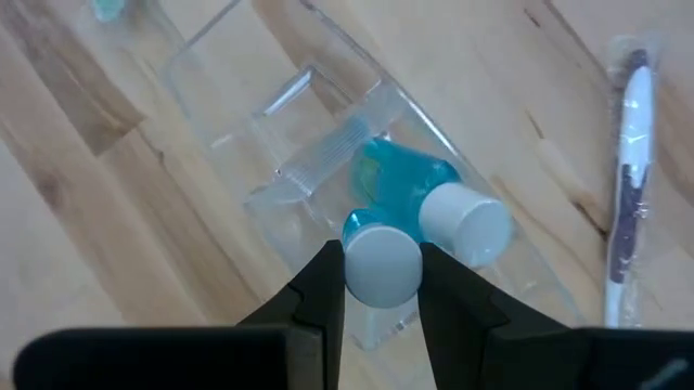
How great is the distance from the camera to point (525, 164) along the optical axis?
0.19 meters

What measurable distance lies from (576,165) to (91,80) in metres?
0.29

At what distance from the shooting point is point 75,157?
8.48 inches

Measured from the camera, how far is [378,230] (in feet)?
0.31

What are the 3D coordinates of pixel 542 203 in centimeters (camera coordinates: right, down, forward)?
(10.7, 0.3, 19.0)

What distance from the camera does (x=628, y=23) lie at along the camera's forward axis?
0.607 feet

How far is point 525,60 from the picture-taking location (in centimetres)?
19.0

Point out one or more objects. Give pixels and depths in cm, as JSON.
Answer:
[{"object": "wrapped toothbrush", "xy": [628, 172], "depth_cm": 18.0}]

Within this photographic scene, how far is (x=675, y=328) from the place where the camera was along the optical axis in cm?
19.1

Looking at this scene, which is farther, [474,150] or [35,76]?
[35,76]

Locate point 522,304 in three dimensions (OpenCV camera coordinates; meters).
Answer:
(0.033, 0.021, 0.067)

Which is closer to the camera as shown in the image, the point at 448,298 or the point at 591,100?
the point at 448,298

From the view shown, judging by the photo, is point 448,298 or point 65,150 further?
point 65,150

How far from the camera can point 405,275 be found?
0.10 metres

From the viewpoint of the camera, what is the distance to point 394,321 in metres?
0.20

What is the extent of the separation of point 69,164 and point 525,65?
274mm

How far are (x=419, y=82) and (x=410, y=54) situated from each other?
0.02 m

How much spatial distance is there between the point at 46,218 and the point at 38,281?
4.0 cm
